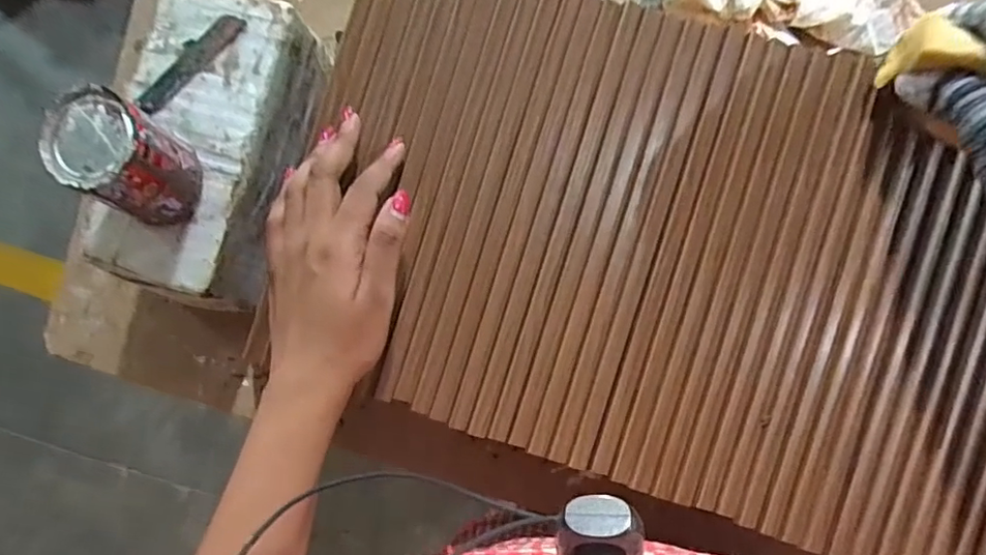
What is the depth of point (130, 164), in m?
0.376
